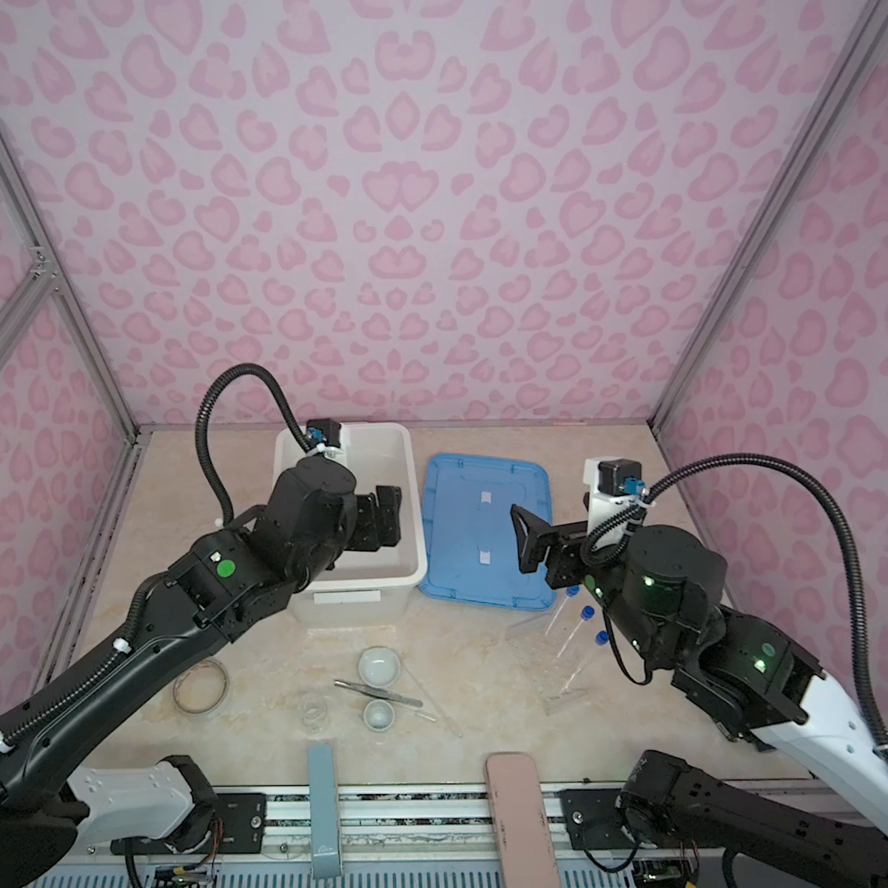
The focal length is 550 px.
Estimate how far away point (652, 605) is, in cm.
46.4
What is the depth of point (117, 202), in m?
0.897
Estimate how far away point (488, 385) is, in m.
1.191
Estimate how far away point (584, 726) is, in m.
0.833
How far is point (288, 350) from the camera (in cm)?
112.2
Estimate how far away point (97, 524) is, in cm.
112.8
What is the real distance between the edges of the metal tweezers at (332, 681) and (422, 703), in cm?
14.4
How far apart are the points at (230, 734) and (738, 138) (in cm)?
117.2
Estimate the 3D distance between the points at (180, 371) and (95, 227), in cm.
31.1
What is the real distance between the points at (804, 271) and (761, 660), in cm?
72.1
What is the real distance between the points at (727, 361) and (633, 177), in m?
0.402
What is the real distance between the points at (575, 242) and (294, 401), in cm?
63.1
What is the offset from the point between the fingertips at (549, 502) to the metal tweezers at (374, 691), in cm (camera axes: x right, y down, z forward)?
-20.3, 30.4, 20.3
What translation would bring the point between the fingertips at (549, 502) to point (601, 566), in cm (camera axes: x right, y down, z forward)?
1.5, 5.7, -11.1
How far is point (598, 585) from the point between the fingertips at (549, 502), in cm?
13.8
